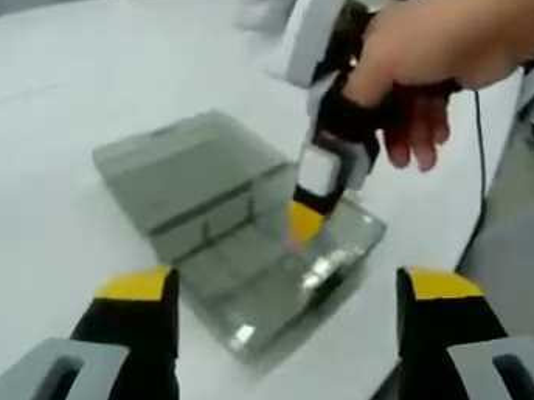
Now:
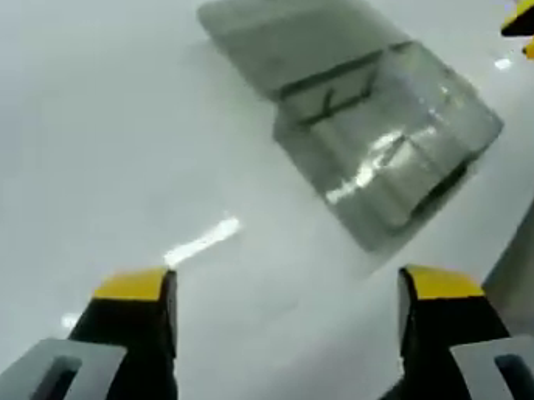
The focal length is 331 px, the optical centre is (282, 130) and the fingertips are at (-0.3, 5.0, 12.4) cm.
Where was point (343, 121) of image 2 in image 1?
[225, 248]
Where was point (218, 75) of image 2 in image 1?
[112, 213]
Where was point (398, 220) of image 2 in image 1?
[277, 335]
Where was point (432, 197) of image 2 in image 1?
[310, 309]
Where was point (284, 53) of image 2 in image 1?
[164, 192]
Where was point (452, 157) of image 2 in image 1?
[331, 267]
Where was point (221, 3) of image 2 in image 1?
[113, 145]
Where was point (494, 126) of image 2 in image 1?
[377, 229]
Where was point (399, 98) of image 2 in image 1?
[281, 218]
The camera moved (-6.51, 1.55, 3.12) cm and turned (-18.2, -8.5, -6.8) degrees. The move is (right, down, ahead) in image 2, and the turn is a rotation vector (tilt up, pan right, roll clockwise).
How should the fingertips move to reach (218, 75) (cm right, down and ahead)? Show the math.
Match in image 1: (112, 213)
Lens distortion: too large to triangulate
Depth by eye ≈ 27.4 cm
Right of the camera ≈ -5.4 cm
Down from the camera ≈ -4.7 cm
From the fingertips = (right, down, depth) - fingertips = (-5.4, -4.7, 27.4) - (-0.3, 5.0, 12.4) = (-5.1, -9.7, 15.0) cm
Would closing now pinch that exact spot? no
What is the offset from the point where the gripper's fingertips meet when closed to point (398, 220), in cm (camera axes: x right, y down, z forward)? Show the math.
Match in image 1: (277, 335)
Lens distortion: too large to triangulate
Depth by eye ≈ 17.0 cm
Right of the camera ≈ 6.4 cm
Down from the camera ≈ 5.0 cm
From the fingertips = (right, down, depth) - fingertips = (6.4, 5.0, 17.0) - (-0.3, 5.0, 12.4) = (6.7, 0.0, 4.6) cm
Would closing now pinch that exact spot? no
